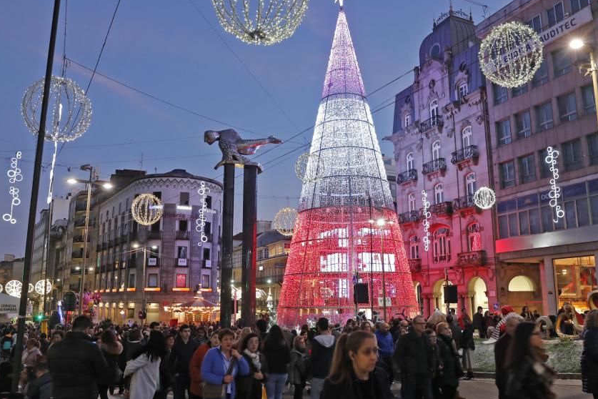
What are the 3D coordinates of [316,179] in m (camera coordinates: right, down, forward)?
(0.73, -0.86, 22.37)

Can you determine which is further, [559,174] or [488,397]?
[559,174]

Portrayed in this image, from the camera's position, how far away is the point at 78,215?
7975 centimetres

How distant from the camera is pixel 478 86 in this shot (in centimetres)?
3430

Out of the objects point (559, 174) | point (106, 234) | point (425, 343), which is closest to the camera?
point (425, 343)

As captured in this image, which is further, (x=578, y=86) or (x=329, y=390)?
(x=578, y=86)

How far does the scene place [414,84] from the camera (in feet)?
135

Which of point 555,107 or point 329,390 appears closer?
point 329,390

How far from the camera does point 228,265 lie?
83.5ft

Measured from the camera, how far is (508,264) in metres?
31.8

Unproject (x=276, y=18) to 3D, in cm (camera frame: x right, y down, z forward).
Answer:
(-37, -303, 892)

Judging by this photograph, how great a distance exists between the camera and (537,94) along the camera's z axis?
29.1 m

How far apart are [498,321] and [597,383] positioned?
15484 mm

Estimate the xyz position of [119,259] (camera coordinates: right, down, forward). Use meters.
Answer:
(-20.33, 6.87, 60.43)

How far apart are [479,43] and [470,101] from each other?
372cm

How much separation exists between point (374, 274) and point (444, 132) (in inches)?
671

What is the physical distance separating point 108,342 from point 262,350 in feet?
8.11

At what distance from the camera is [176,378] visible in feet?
31.6

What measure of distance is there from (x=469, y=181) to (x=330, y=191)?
50.1ft

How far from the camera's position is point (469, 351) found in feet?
47.3

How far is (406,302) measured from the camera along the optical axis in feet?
80.1

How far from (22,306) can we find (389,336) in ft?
24.5

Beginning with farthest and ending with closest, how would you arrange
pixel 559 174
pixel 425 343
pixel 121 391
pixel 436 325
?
1. pixel 559 174
2. pixel 121 391
3. pixel 436 325
4. pixel 425 343
